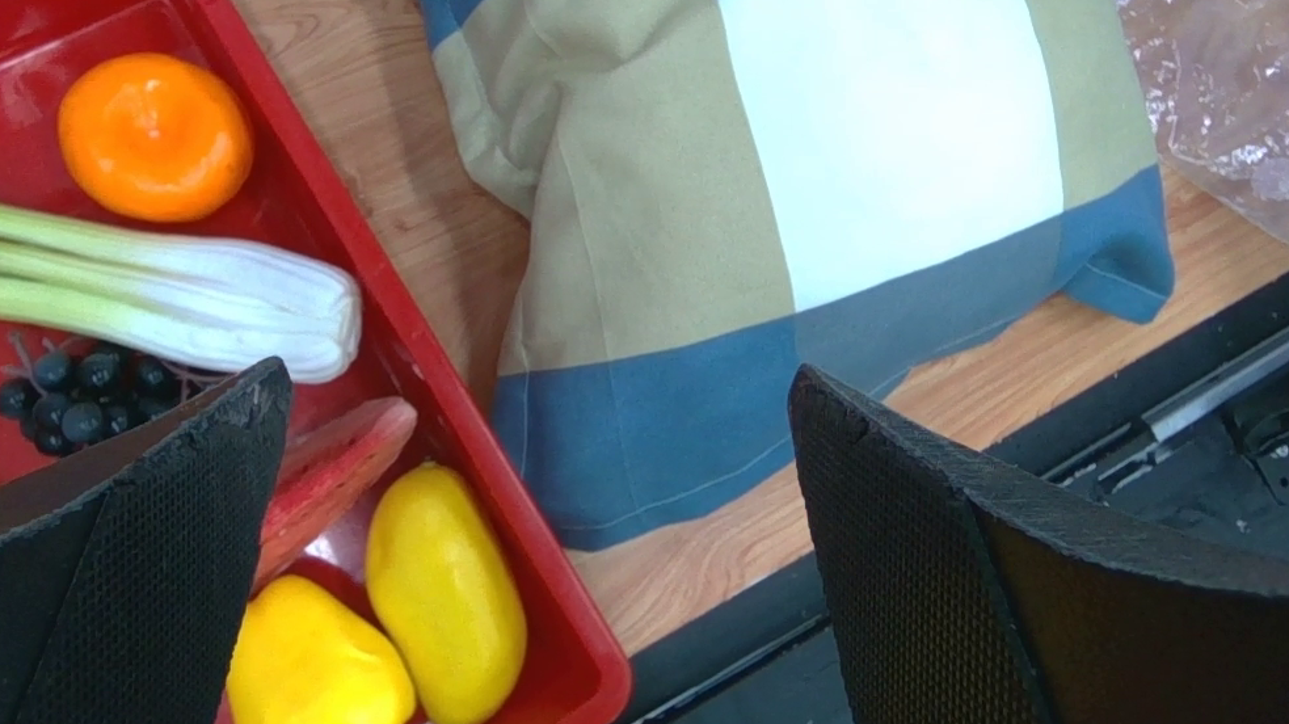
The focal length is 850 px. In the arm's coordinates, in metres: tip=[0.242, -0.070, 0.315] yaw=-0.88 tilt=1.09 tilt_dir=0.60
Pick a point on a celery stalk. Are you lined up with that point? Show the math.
Celery stalk: at (46, 262)
Spot straight below the gripper: (458, 430)
Offset right in the picture ~ -0.188 m
Offset up in the picture ~ 0.072 m
Picture right, in the arm's axes = (cos(yaw), sin(yaw)) = (cos(-0.88), sin(-0.88)) = (0.637, -0.771)
Picture up, in the arm's axes = (-sin(yaw), cos(yaw)) = (0.771, 0.637)
Move = offset right * picture right + offset up * picture up = -0.188 * (0.637, -0.771) + 0.072 * (0.771, 0.637) = (-0.064, 0.191) m
Goal = tip + move = (0.242, -0.070) + (-0.064, 0.191) = (0.178, 0.121) m
Length of the move = sqrt((-0.064)**2 + 0.191**2) = 0.201 m
Lined up (within 0.02 m)? 0.201 >= 0.02, so no
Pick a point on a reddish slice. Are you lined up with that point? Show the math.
Reddish slice: at (332, 468)
Spot straight below the gripper: (458, 430)
Offset right in the picture ~ -0.054 m
Offset up in the picture ~ -0.017 m
Picture right, in the arm's axes = (cos(yaw), sin(yaw)) = (cos(-0.88), sin(-0.88)) = (0.637, -0.771)
Picture up, in the arm's axes = (-sin(yaw), cos(yaw)) = (0.771, 0.637)
Move = offset right * picture right + offset up * picture up = -0.054 * (0.637, -0.771) + (-0.017) * (0.771, 0.637) = (-0.048, 0.031) m
Goal = tip + move = (0.242, -0.070) + (-0.048, 0.031) = (0.194, -0.039) m
Length of the move = sqrt((-0.048)**2 + 0.031**2) = 0.057 m
Lined up (within 0.02 m)? 0.057 >= 0.02, so no
